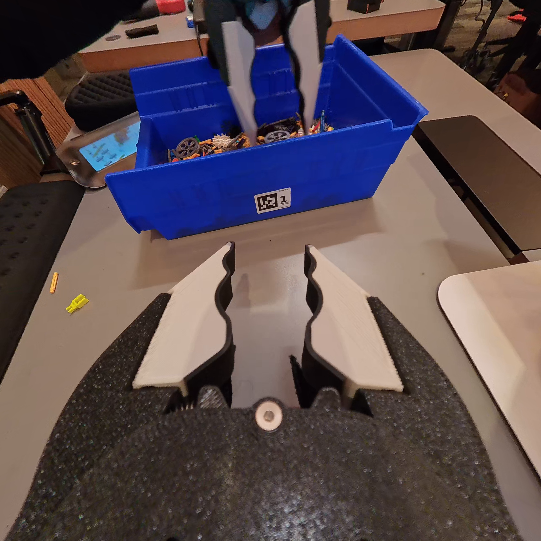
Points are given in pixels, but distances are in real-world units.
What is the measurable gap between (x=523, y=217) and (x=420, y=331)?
0.199 metres

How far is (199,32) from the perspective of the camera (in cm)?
46.5

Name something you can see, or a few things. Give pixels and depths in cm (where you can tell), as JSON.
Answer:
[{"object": "grey wheel", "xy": [275, 136]}, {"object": "orange rod", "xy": [53, 282], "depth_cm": 25.3}, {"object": "black mat", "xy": [26, 234], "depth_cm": 26.9}, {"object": "dark panel", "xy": [483, 175], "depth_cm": 29.7}, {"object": "lit screen", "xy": [108, 146], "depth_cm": 35.0}, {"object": "bin", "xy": [204, 190], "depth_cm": 21.9}]

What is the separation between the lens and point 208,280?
101 mm

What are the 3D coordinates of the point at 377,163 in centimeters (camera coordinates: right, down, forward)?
(11.3, -11.2, 23.8)

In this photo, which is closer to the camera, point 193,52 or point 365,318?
point 365,318

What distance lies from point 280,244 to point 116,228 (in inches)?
8.42

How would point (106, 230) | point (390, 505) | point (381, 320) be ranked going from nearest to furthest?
point (390, 505), point (381, 320), point (106, 230)

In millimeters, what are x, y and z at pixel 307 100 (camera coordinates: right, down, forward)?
(38, -174, 231)

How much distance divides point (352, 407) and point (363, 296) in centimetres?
4.3

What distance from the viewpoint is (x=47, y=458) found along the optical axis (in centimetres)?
4.8

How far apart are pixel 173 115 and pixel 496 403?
0.477 metres

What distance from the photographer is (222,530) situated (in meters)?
0.037

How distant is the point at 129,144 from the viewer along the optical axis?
354 millimetres

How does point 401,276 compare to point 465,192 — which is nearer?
point 401,276

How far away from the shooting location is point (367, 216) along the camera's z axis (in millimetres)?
277

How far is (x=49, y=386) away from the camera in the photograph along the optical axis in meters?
0.202

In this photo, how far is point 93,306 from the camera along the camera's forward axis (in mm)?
239
